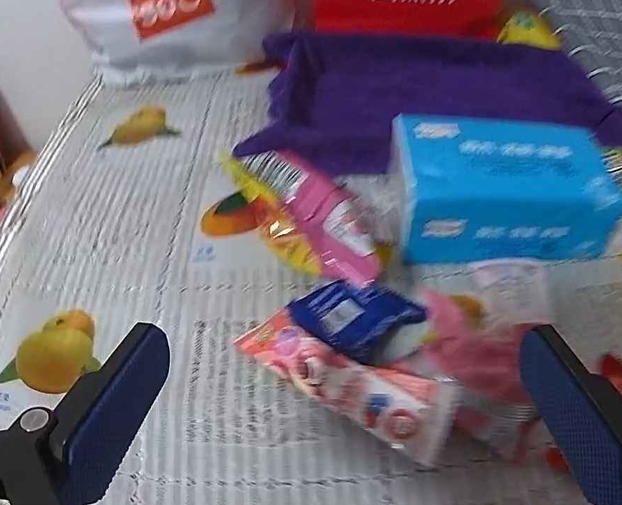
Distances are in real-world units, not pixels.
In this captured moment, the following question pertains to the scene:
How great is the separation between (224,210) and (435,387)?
197mm

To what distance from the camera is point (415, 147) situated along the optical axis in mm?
256

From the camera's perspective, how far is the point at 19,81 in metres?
0.560

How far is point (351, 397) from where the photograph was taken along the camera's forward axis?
18.6cm

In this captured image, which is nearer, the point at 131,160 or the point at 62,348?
the point at 62,348

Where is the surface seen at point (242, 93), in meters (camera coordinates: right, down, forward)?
(-0.071, -0.159, 0.413)

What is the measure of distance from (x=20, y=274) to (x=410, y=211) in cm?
27.9

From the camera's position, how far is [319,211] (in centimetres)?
21.7

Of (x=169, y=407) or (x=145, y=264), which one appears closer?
(x=169, y=407)

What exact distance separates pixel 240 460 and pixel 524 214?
20.9 centimetres

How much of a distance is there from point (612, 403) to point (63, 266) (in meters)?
0.316

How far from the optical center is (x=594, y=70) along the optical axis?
0.380 meters

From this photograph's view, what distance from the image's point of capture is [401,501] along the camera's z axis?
0.178 meters

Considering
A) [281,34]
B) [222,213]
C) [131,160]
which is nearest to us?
[222,213]

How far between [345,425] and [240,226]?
0.499ft

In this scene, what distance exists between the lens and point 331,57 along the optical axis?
1.428 feet

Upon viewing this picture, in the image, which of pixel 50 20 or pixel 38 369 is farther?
pixel 50 20

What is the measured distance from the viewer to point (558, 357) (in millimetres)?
88

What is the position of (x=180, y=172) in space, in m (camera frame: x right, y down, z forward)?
(-0.108, -0.063, 0.337)

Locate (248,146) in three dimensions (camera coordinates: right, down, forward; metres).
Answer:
(-0.046, -0.077, 0.309)

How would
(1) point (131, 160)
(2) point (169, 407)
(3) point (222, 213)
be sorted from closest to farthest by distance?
(2) point (169, 407), (3) point (222, 213), (1) point (131, 160)

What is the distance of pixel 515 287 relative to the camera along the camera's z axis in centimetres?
23.1

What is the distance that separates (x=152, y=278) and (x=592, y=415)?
0.835 ft
